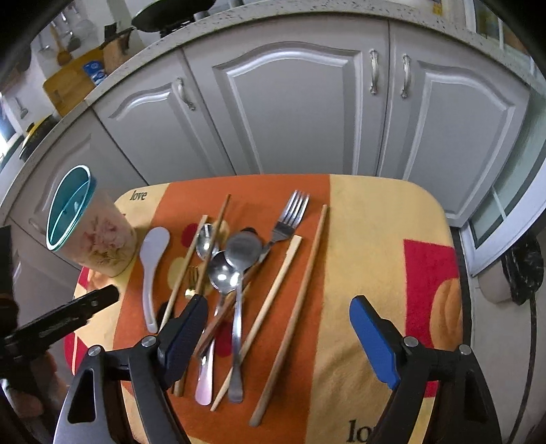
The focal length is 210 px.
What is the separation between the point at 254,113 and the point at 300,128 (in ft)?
0.401

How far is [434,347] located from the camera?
0.450 feet

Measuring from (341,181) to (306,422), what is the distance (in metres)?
0.270

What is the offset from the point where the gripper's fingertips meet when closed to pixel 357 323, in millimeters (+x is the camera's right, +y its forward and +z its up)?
(43, -29, -7)

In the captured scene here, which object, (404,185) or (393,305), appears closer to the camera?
(393,305)

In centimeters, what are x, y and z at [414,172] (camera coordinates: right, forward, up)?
(41.1, 49.5, 20.4)

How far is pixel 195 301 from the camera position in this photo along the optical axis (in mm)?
101

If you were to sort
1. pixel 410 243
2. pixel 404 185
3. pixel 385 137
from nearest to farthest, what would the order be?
pixel 410 243 < pixel 404 185 < pixel 385 137

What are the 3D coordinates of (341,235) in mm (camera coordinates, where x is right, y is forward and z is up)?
(70, 216, 7)

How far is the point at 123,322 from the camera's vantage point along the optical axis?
0.213 m

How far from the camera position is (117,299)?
0.167 m

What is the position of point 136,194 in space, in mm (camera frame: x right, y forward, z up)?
(-272, 343, 94)

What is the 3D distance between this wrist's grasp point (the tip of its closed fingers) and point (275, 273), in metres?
0.081

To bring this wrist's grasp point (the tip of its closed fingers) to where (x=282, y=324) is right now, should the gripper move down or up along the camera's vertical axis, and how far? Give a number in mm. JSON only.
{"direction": "down", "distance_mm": 39}

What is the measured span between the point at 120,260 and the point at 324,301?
274 millimetres

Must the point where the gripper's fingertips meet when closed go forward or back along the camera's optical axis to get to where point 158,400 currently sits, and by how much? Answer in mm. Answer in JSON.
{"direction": "back", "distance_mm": 87}

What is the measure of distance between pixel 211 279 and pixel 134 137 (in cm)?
68.2

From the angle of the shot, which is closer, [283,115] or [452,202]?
[283,115]

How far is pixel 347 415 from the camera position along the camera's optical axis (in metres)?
0.129

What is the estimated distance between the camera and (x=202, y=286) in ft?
0.688

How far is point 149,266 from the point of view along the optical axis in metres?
0.234

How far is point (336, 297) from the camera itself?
0.186 meters

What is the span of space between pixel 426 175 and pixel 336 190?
467 millimetres

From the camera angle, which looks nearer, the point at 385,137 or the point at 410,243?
the point at 410,243

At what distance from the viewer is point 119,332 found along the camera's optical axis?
0.206m

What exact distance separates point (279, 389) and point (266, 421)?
37 mm

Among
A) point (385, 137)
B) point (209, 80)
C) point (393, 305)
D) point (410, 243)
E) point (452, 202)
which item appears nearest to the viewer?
point (393, 305)
